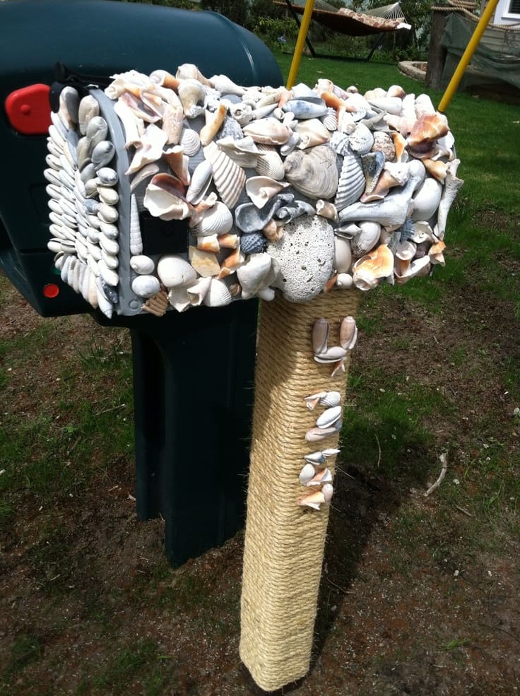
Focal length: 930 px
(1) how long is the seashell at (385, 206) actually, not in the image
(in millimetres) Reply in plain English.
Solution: I make the seashell at (385, 206) about 123mm.
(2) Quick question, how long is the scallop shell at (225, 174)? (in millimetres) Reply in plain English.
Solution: Approximately 73mm.
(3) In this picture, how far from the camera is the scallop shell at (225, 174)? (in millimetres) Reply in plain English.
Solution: 1035mm.
